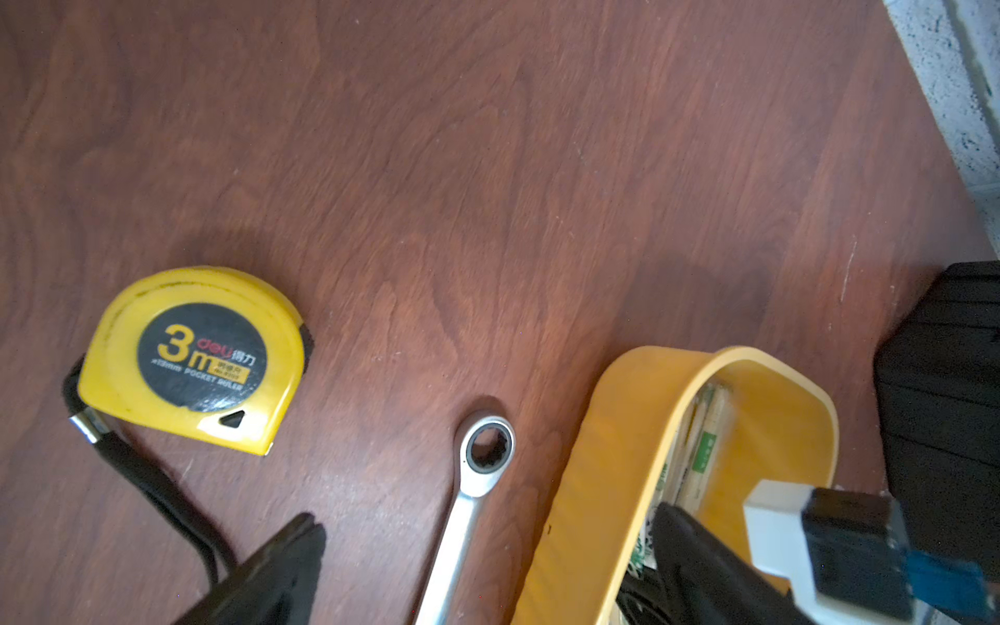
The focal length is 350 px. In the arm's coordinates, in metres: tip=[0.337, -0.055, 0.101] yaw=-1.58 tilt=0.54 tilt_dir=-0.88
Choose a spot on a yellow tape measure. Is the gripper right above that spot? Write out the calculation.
Yellow tape measure: pixel (199, 350)
Where the gripper would land: (421, 404)
Offset right in the picture: about -0.077 m
Offset up in the picture: about 0.038 m
Picture right, in the arm's axes = (cos(yaw), sin(yaw)) = (cos(-1.58), sin(-1.58)) = (-0.009, -1.000)
Picture up, in the arm's axes = (-sin(yaw), cos(yaw)) = (1.000, -0.009)
Move = offset right * picture right + offset up * picture up = -0.077 * (-0.009, -1.000) + 0.038 * (1.000, -0.009) = (0.039, 0.077) m
Target = tip + move = (0.337, -0.055) + (0.039, 0.077) = (0.376, 0.022) m
Length of the move = sqrt(0.039^2 + 0.077^2) = 0.086 m
Lined up (within 0.02 m)? 0.086 >= 0.02, so no
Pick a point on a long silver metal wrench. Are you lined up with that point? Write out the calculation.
Long silver metal wrench: pixel (480, 465)
Where the gripper would land: (421, 404)
Offset right in the picture: about 0.027 m
Offset up in the picture: about -0.033 m
Picture right, in the arm's axes = (cos(yaw), sin(yaw)) = (cos(-1.58), sin(-1.58)) = (-0.009, -1.000)
Picture up, in the arm's axes = (-sin(yaw), cos(yaw)) = (1.000, -0.009)
Move = offset right * picture right + offset up * picture up = 0.027 * (-0.009, -1.000) + (-0.033) * (1.000, -0.009) = (-0.033, -0.027) m
Target = tip + move = (0.337, -0.055) + (-0.033, -0.027) = (0.304, -0.082) m
Length of the move = sqrt((-0.033)^2 + (-0.027)^2) = 0.043 m
Lined up (within 0.02 m)? 0.043 >= 0.02, so no
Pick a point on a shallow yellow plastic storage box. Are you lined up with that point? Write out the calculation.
Shallow yellow plastic storage box: pixel (783, 439)
Where the gripper would land: (421, 404)
Offset right in the picture: about 0.236 m
Offset up in the picture: about -0.048 m
Picture right, in the arm's axes = (cos(yaw), sin(yaw)) = (cos(-1.58), sin(-1.58)) = (-0.009, -1.000)
Picture up, in the arm's axes = (-sin(yaw), cos(yaw)) = (1.000, -0.009)
Move = offset right * picture right + offset up * picture up = 0.236 * (-0.009, -1.000) + (-0.048) * (1.000, -0.009) = (-0.050, -0.236) m
Target = tip + move = (0.337, -0.055) + (-0.050, -0.236) = (0.287, -0.291) m
Length of the move = sqrt((-0.050)^2 + (-0.236)^2) = 0.241 m
Lined up (within 0.02 m)? 0.241 >= 0.02, so no
